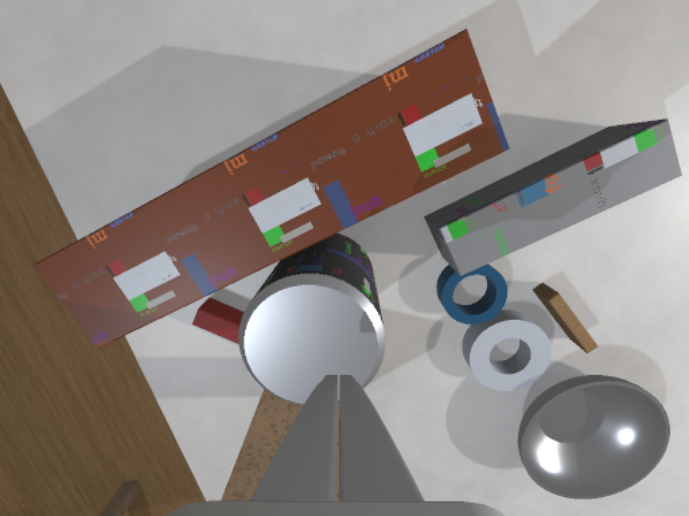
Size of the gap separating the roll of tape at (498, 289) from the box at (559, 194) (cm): 0.8
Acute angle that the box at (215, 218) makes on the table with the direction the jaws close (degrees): 27
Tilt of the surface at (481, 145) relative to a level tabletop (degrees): 0
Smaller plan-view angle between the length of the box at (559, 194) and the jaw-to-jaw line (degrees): 28
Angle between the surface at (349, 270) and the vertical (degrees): 0
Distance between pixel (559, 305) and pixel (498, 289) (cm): 4.5
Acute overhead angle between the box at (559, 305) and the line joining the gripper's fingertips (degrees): 49
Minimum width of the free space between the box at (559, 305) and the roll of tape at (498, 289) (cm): 2.7
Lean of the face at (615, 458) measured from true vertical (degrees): 44
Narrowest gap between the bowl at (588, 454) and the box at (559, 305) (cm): 1.9
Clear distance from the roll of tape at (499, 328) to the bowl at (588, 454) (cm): 1.1
